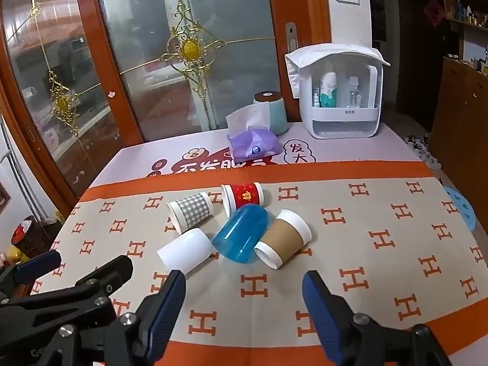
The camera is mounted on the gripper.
the brown paper cup at pixel (289, 234) span across: 2.4 inches
the white cup at pixel (192, 247) measured width: 2.4 inches
nearest pick (the blue plastic cup at pixel (235, 241), the white organiser box): the blue plastic cup
the brown paper cup at pixel (289, 234) longest visible dimension: 3.9 inches
